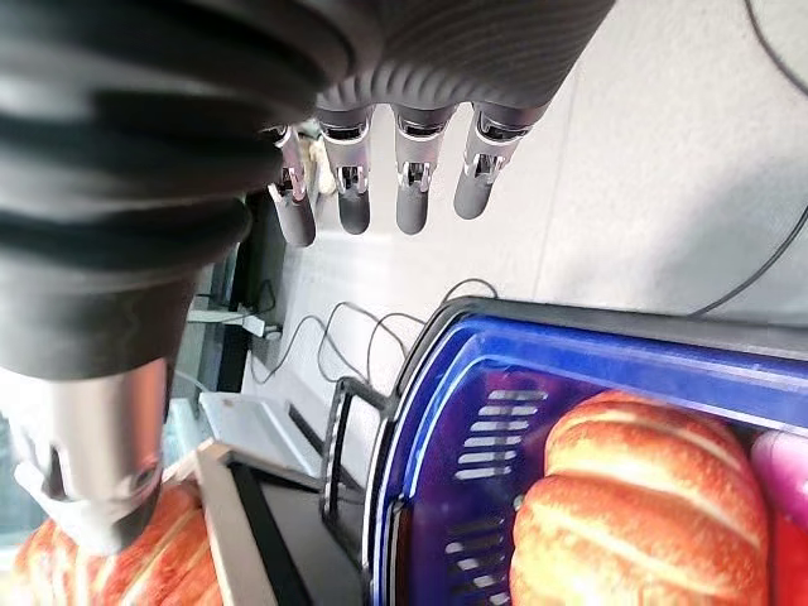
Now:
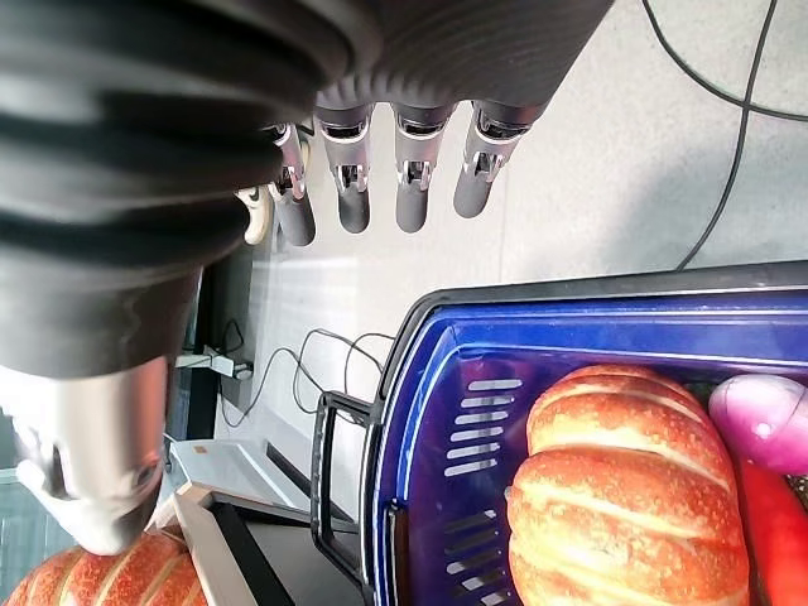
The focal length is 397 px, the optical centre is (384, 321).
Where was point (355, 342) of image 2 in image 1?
[381, 320]
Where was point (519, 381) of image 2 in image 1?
[544, 394]
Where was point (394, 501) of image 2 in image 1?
[400, 497]
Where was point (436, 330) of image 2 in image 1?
[460, 336]
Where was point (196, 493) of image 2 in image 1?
[216, 450]
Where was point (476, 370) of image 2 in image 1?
[499, 381]
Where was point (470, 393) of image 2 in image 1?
[490, 401]
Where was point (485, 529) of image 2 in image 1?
[491, 533]
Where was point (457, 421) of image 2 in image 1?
[474, 426]
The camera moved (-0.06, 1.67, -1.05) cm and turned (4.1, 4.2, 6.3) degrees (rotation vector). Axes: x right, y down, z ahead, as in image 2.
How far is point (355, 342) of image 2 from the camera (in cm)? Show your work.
Match in image 1: (381, 320)
Lens distortion: small
Without the rotation = (381, 320) rotated by (-4.1, -4.2, -6.3) degrees = (353, 350)
Disparity in y = 350 - 342 = 8 px, too small to triangulate
Depth by eye ≈ 88.1 cm
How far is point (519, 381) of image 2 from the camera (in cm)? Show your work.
Match in image 1: (544, 394)
Lens distortion: small
Without the rotation = (544, 394) rotated by (-4.1, -4.2, -6.3) degrees = (522, 405)
Disparity in y = 405 - 381 = 24 px
Pixels from centre = 405 - 321 = 84 px
Depth = (focal length × move down - pixels from centre × move ahead) / disparity = (397 × 1.67 - 84 × (-1.05)) / 24 = (662.99 - (-88.2)) / 24 = 751.19 / 24 = 31.3 cm
